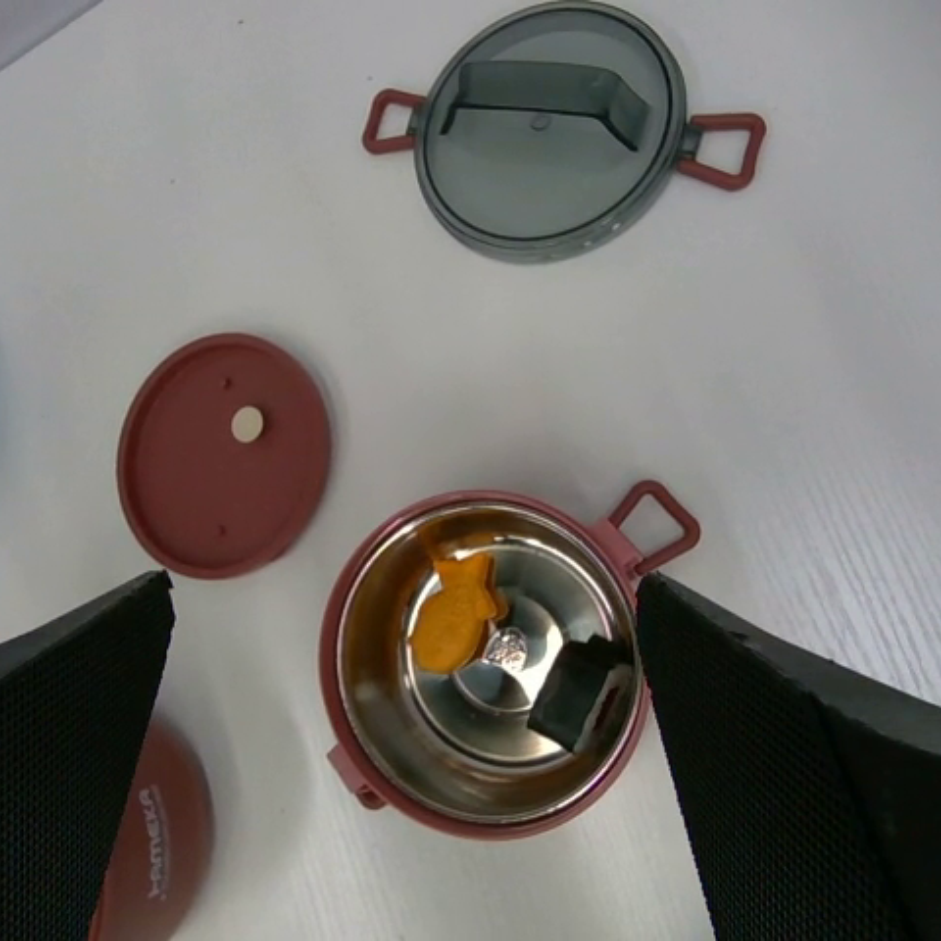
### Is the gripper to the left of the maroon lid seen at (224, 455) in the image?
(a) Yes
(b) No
b

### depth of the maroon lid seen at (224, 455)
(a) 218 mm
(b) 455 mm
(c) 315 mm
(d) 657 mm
b

